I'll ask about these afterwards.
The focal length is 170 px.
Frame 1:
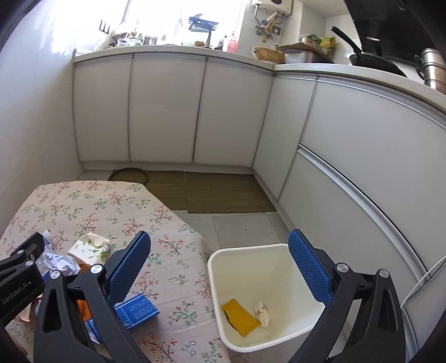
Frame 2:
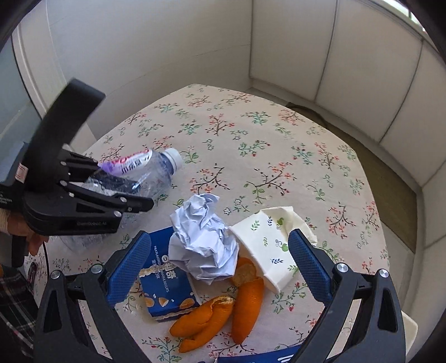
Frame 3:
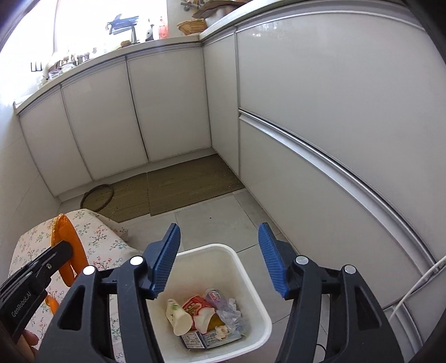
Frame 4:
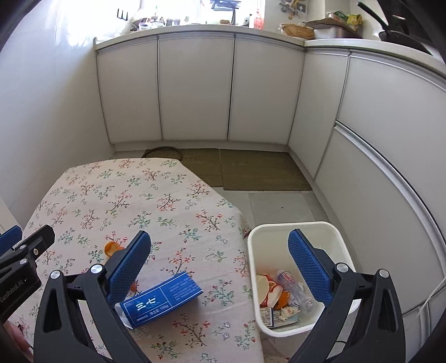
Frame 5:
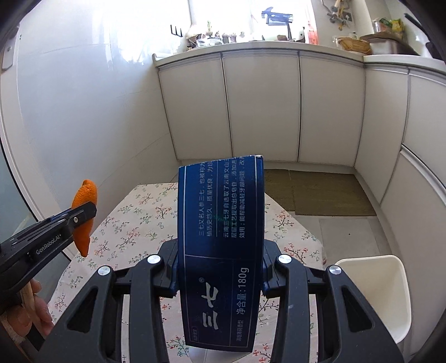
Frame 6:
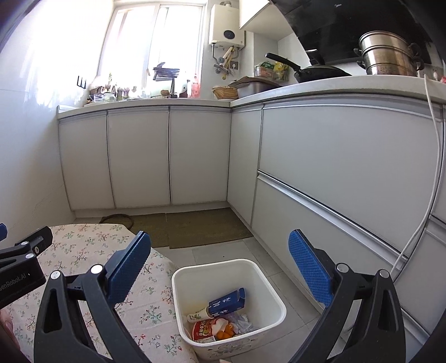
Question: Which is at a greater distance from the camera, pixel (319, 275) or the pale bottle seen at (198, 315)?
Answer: The pale bottle seen at (198, 315).

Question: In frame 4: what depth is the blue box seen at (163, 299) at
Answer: 173 millimeters.

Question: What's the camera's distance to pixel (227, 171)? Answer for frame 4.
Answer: 932 millimeters.

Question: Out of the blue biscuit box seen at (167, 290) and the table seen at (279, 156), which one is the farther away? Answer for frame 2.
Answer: The table.

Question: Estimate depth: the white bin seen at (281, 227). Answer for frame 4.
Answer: 338 millimeters.

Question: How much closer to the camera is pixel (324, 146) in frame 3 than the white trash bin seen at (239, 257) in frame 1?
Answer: 71 millimeters.

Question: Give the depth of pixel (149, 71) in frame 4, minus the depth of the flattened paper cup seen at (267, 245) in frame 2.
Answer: 573 millimeters.

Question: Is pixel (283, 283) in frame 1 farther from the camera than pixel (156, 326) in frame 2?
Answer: Yes.

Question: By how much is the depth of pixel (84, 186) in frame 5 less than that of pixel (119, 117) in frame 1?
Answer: 645 millimeters.

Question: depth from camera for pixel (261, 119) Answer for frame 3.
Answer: 484 millimeters.

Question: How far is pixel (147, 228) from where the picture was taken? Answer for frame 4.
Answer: 319 millimeters.

